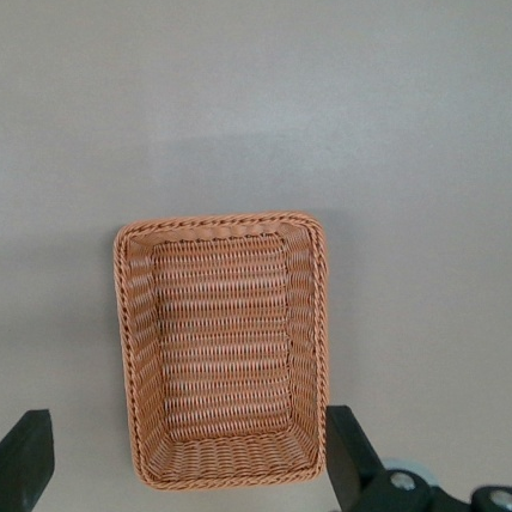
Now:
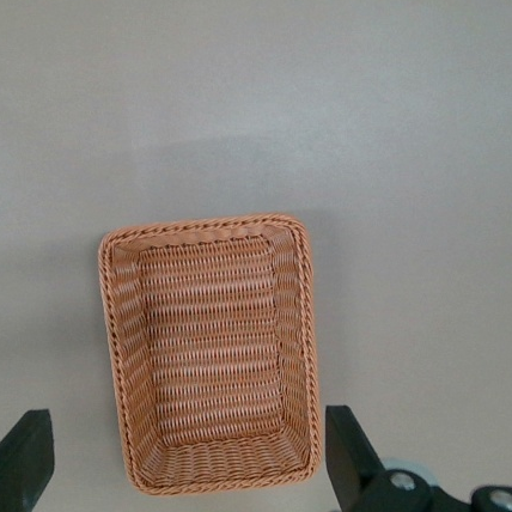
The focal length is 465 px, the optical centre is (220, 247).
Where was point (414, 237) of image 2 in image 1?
[428, 240]
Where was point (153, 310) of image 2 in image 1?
[165, 304]
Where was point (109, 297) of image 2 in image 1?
[123, 290]
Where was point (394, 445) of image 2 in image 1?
[399, 446]
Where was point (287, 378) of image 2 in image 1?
[297, 377]
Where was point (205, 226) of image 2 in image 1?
[221, 222]
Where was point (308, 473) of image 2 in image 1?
[315, 472]
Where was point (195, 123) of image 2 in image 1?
[214, 119]
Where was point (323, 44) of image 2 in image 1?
[345, 44]
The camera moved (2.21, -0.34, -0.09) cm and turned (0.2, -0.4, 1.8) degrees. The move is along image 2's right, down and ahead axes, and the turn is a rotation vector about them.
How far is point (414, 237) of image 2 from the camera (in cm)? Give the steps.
Match in image 1: (428, 240)
Lens distortion: small
With the camera's turn undone = (428, 240) rotated by (-0.2, 0.4, -1.8) degrees = (432, 235)
Disparity in x = 432 - 414 = 18 px
Pixels from centre = 432 - 220 = 212 px
Depth = (focal length · move right - pixels from centre · move ahead) / disparity = (465 · 2.21 - 212 · (-0.09)) / 18 = (1027.65 - (-19.08)) / 18 = 1046.73 / 18 = 58.2 cm
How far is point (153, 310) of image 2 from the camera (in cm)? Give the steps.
Match in image 1: (165, 304)
Lens distortion: small
With the camera's turn undone = (165, 304) rotated by (-0.2, 0.4, -1.8) degrees = (170, 307)
Disparity in x = 170 - 153 = 17 px
Pixels from centre = 170 - 220 = -50 px
Depth = (focal length · move right - pixels from centre · move ahead) / disparity = (465 · 2.21 - (-50) · (-0.09)) / 17 = (1027.65 - 4.5) / 17 = 1023.15 / 17 = 60.2 cm
